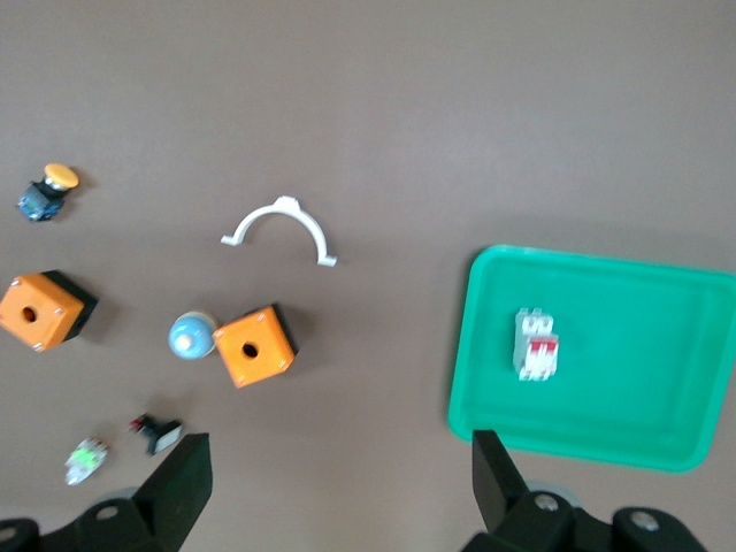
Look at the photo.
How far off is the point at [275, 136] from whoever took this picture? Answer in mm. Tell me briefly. About 564 mm from the camera.
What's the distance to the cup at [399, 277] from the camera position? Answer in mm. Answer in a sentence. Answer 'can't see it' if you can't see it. can't see it
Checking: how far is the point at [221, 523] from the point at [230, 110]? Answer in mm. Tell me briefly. Straight line: 605 mm.
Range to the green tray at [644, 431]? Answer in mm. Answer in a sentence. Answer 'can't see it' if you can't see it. It's about 591 mm away.
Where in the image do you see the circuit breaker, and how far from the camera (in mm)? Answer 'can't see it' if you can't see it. [537, 343], 516 mm
